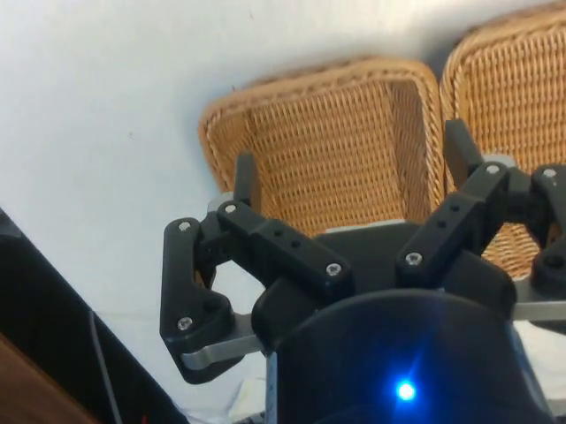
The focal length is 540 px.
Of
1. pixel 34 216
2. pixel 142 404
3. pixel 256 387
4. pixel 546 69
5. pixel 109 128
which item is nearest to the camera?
pixel 546 69

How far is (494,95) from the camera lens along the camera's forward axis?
0.48 meters

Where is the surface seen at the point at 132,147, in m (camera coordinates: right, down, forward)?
(-0.150, -0.073, 0.533)

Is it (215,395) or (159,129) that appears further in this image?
(215,395)

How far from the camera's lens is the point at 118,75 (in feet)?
1.56

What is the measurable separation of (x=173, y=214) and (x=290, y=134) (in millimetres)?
173

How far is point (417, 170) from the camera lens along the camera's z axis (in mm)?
499

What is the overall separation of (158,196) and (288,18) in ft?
0.79

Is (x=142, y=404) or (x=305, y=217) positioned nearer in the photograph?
(x=305, y=217)

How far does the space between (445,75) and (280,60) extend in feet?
0.46

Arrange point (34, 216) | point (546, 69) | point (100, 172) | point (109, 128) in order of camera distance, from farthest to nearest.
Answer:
point (34, 216)
point (100, 172)
point (109, 128)
point (546, 69)

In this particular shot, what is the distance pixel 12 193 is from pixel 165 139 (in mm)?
186

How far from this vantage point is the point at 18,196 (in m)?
0.58

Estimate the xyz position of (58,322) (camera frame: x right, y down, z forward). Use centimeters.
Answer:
(-36.9, 16.6, 88.5)

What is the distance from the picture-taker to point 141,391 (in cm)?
100.8

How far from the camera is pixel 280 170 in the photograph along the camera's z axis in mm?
543

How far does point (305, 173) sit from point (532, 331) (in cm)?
43.8

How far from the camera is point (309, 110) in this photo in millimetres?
493

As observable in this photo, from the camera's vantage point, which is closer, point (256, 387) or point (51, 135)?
point (51, 135)

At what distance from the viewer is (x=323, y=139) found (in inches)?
20.32

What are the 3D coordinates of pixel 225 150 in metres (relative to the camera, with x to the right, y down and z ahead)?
(-0.052, -0.063, 0.475)

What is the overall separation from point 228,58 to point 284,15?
0.200 ft

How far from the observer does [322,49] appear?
45.9 centimetres
